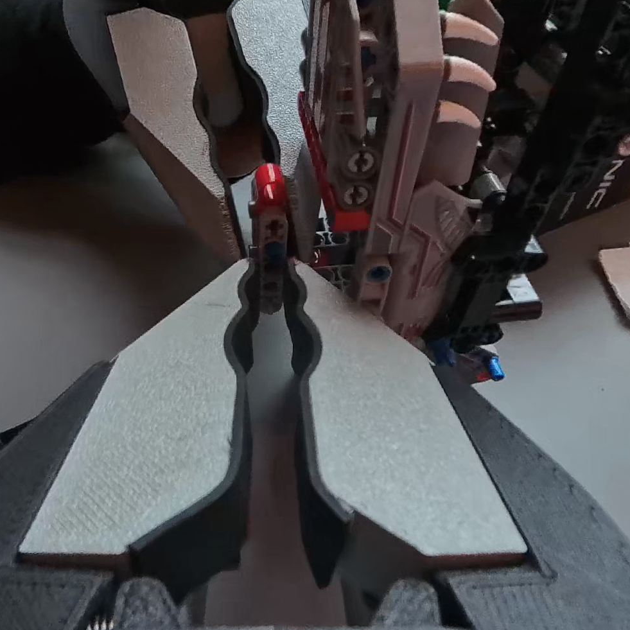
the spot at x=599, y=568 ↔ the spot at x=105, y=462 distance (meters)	0.066
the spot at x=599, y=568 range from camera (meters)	0.066
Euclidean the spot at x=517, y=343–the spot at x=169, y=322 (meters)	0.190
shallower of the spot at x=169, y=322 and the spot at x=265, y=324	spot at x=169, y=322
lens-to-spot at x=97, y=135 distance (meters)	0.316
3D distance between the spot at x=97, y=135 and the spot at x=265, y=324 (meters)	0.176
